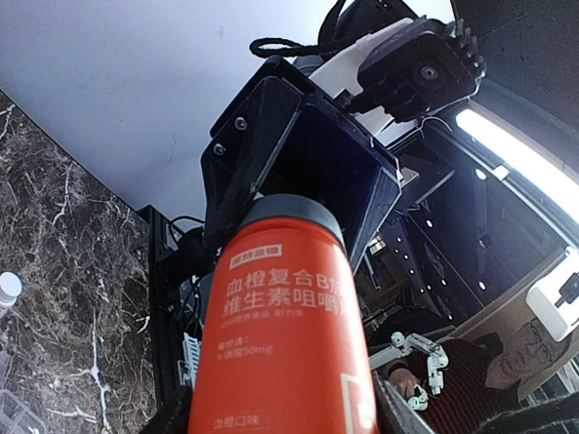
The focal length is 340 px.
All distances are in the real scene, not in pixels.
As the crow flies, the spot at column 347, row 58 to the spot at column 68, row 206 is 520 millimetres.
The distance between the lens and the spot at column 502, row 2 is 2123 millimetres.
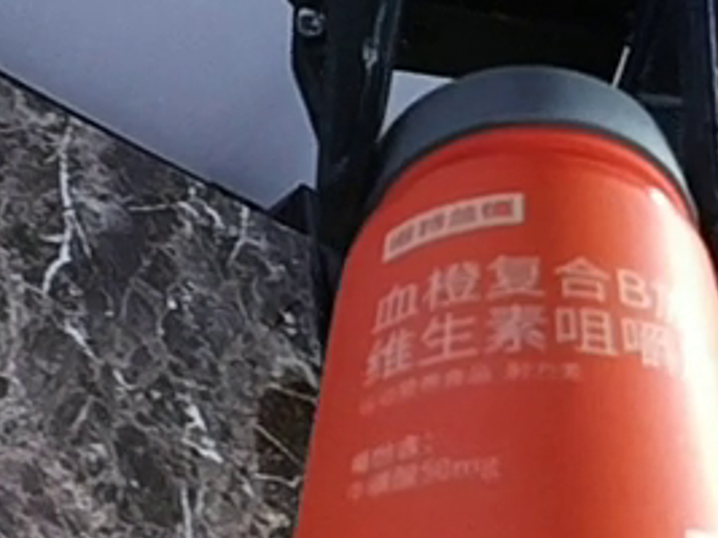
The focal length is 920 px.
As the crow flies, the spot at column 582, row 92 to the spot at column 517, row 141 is 15 millimetres.
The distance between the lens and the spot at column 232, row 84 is 811 millimetres.
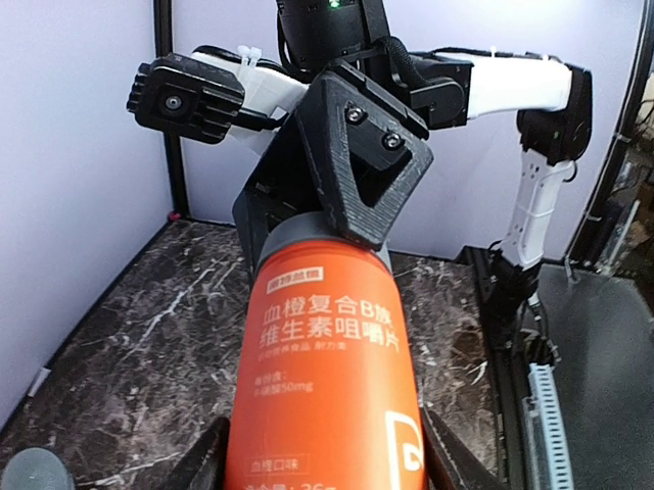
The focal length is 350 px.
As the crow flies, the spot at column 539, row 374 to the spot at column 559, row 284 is 300 millimetres.
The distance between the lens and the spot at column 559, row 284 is 687 millimetres.
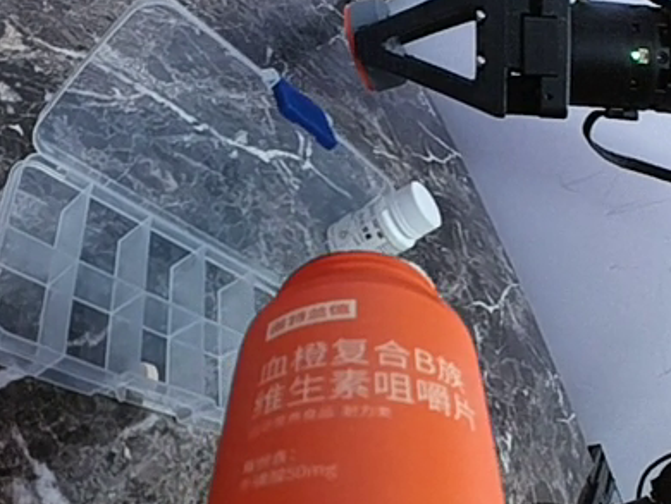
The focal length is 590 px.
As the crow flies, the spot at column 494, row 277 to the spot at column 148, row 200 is 436 millimetres.
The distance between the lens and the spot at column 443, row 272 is 471 millimetres.
